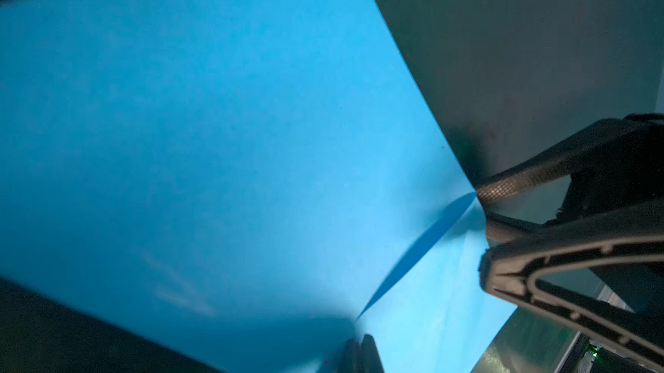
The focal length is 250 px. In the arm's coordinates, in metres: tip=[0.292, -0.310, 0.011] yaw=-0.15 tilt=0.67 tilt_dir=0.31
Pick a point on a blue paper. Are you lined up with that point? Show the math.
Blue paper: pixel (246, 80)
Spot straight below the gripper: (355, 333)
Offset right in the picture ≈ -0.032 m
Offset up in the picture ≈ 0.080 m
Picture right, in the arm's axes = (cos(yaw), sin(yaw)) = (cos(-0.15), sin(-0.15)) = (0.989, -0.149)
Picture up, in the arm's axes = (-sin(yaw), cos(yaw)) = (0.149, 0.989)
Move = offset right × picture right + offset up × picture up = -0.032 × (0.989, -0.149) + 0.080 × (0.149, 0.989) = (-0.020, 0.084) m
New position = tip + move = (0.292, -0.310) + (-0.020, 0.084) = (0.272, -0.226) m
Length of the move = √((-0.020)² + 0.084²) = 0.086 m
Lined up (within 0.02 m)? 0.086 ≥ 0.02, so no
